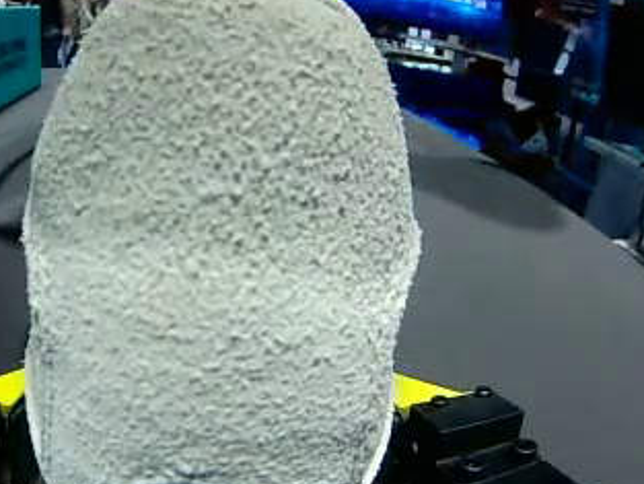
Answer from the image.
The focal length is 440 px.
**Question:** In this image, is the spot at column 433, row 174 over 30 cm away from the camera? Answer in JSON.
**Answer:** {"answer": true}

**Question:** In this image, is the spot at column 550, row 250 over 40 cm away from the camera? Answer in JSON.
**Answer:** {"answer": false}

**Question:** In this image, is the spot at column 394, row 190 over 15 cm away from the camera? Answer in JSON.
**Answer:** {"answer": false}

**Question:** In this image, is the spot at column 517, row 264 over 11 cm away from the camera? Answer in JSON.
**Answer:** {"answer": true}

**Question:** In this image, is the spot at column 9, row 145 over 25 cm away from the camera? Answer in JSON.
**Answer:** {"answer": true}

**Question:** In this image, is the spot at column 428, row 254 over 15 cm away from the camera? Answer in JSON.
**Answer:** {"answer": true}

